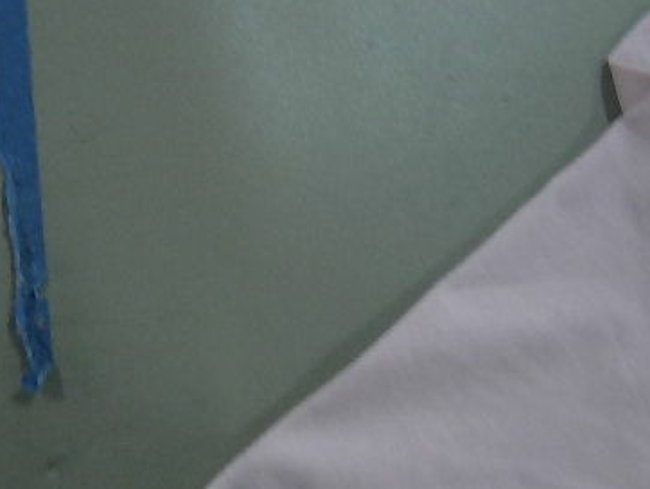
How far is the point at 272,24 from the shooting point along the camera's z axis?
23.4 cm

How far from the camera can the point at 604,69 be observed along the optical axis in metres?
0.255

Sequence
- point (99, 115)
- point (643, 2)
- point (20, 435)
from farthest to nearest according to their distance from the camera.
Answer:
point (643, 2)
point (99, 115)
point (20, 435)

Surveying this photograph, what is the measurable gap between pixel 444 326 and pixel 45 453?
0.339 feet

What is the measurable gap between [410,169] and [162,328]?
0.080m

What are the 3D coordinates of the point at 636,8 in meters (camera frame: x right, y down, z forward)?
(0.096, -0.073, 0.265)

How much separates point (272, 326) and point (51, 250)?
0.057 m

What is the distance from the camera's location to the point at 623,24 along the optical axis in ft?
0.859

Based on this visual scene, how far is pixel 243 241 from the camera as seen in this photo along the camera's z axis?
0.214 meters

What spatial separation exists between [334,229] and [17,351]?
0.278 feet

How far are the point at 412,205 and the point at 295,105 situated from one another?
4.2 centimetres

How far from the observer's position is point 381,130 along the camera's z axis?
233 millimetres

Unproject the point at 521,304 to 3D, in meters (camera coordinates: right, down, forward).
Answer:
(0.053, 0.016, 0.226)

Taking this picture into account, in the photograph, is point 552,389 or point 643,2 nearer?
point 552,389

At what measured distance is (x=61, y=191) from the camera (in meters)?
0.207

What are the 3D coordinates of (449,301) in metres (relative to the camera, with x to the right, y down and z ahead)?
(0.033, 0.015, 0.222)

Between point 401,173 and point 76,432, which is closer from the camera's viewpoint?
point 76,432

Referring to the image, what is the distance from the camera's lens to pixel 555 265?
0.762 ft

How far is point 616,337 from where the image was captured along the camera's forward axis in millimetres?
230

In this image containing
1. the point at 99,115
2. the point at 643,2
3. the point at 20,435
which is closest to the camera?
the point at 20,435

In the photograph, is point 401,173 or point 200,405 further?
point 401,173

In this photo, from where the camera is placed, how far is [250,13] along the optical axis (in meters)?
0.234

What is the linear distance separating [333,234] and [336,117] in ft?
0.110
